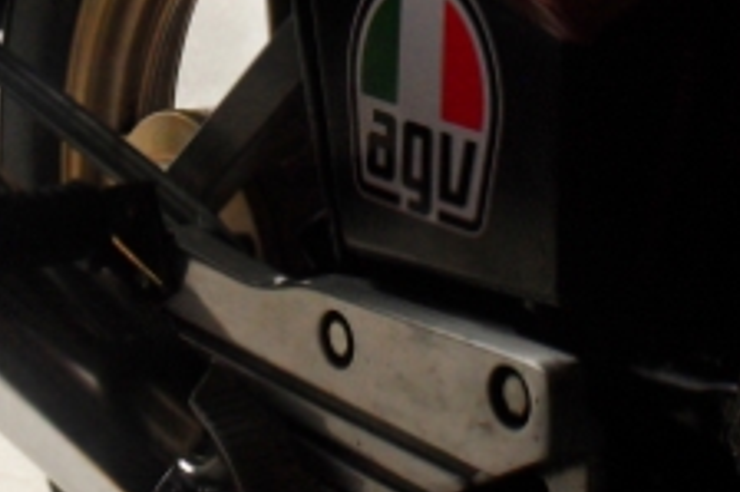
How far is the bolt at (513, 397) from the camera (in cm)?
80.5
